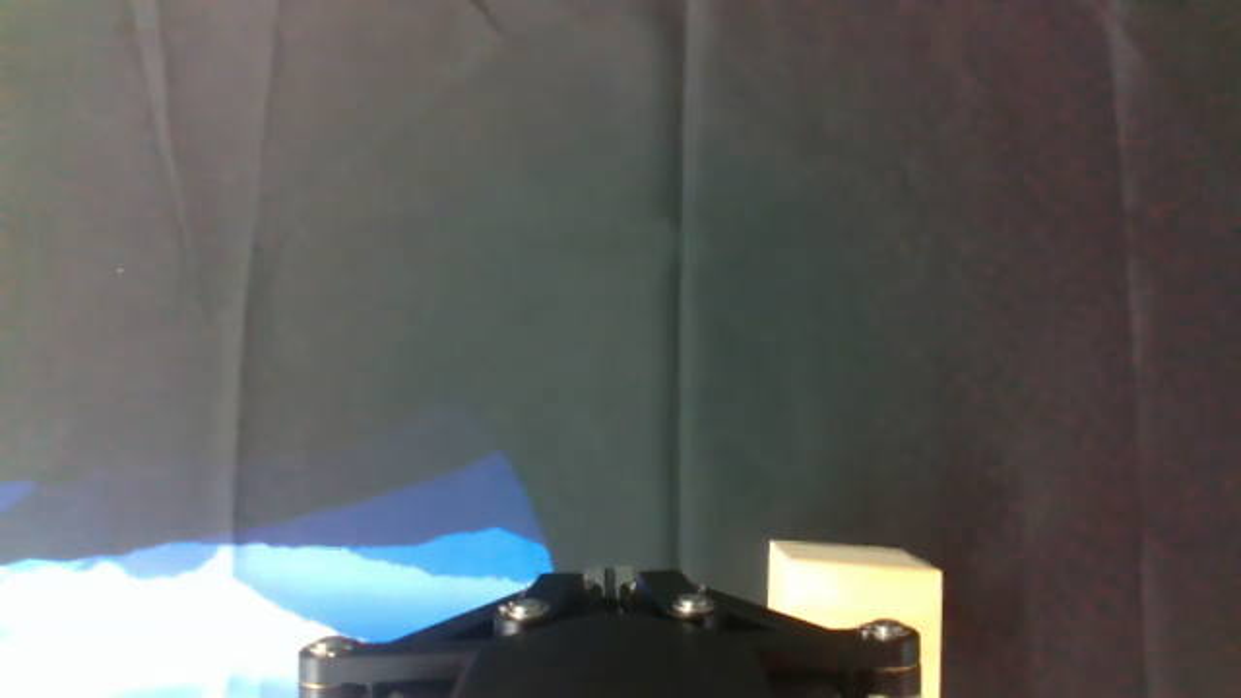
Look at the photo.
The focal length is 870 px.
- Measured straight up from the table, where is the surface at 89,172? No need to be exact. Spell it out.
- Zero centimetres
